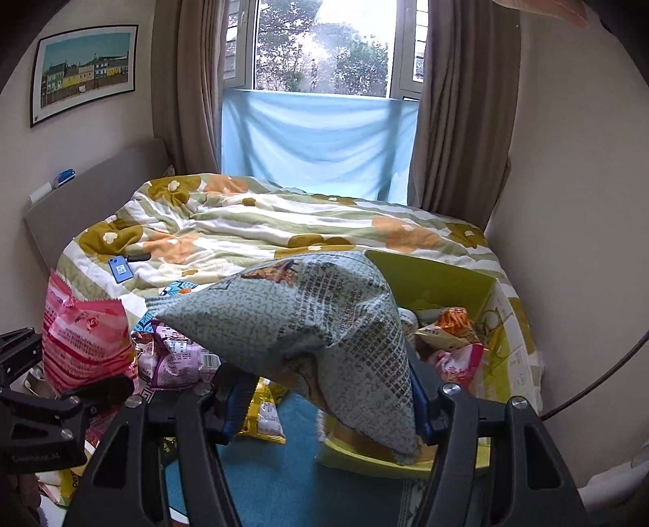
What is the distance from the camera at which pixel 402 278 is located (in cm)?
38.6

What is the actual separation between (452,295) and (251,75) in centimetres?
157.2

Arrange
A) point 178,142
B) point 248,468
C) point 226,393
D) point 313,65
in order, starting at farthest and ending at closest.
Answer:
point 178,142, point 313,65, point 248,468, point 226,393

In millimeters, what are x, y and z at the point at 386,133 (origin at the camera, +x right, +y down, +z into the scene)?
(351, -809, 1212)

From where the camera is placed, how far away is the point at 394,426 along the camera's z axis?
0.072 metres

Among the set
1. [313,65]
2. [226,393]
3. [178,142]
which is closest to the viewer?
[226,393]

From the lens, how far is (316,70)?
106.9 cm

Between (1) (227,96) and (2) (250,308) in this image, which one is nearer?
(2) (250,308)

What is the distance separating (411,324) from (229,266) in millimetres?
643

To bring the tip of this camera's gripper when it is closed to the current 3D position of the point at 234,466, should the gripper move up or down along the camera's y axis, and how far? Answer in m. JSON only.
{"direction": "down", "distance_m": 0.199}

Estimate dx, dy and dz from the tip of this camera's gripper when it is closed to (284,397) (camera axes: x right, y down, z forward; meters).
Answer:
(-0.055, 0.128, 0.179)

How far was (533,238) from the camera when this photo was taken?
2.655 ft

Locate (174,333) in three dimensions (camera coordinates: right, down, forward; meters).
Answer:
(-0.207, 0.077, 0.293)

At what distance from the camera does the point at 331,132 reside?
49.30 inches

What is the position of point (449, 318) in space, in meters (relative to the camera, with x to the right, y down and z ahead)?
(0.182, 0.060, 0.328)

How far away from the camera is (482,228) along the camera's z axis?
120.8 cm

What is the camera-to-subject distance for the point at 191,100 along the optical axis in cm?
103.3

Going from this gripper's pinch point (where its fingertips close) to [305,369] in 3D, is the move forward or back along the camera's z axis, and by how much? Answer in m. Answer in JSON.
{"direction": "back", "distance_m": 0.046}

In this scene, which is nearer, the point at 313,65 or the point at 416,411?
the point at 416,411

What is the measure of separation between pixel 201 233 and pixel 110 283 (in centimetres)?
43.8

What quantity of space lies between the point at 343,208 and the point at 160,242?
0.789 metres

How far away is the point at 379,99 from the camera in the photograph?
3.603 feet

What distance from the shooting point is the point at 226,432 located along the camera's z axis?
6.1cm

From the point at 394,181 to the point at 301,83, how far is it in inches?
32.29

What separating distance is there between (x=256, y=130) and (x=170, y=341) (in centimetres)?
143.3

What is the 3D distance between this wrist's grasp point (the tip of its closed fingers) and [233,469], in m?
0.251

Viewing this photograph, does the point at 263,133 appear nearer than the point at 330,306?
No
